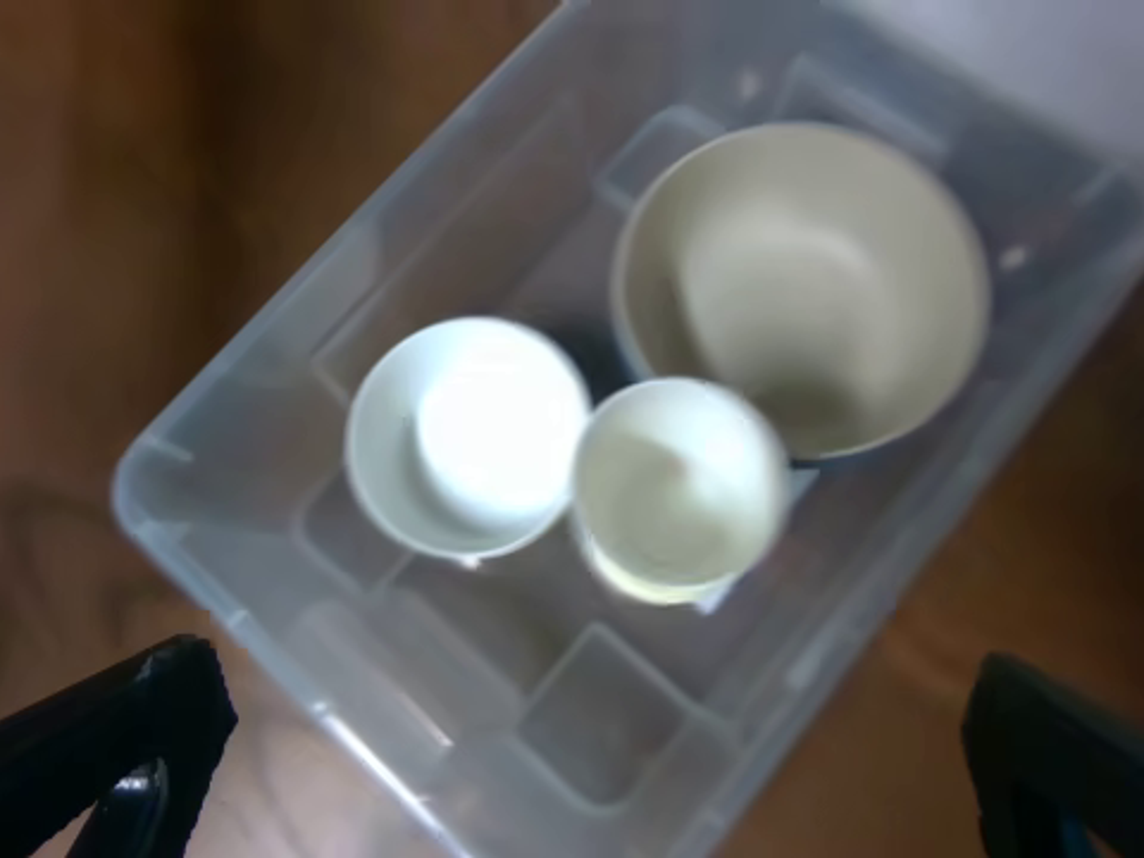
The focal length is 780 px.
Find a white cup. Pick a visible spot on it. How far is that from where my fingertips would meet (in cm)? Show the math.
Where the fingertips would meet: pixel (582, 710), depth ≈ 9.5 cm
White cup: pixel (682, 485), depth ≈ 29.4 cm
Forward = object depth − fingertip depth = 29.4 − 9.5 = 19.9 cm
Right of the fingertips ≈ 3.8 cm
Down from the fingertips ≈ -1.2 cm
Distance = √(forward² + right² + down²) = √(19.9² + 3.8² + (-1.2)²) = 20.3 cm
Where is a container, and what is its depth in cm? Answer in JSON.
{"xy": [573, 718], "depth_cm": 40.5}
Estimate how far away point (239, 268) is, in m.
0.494
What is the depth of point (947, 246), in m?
0.362
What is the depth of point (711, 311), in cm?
43.4
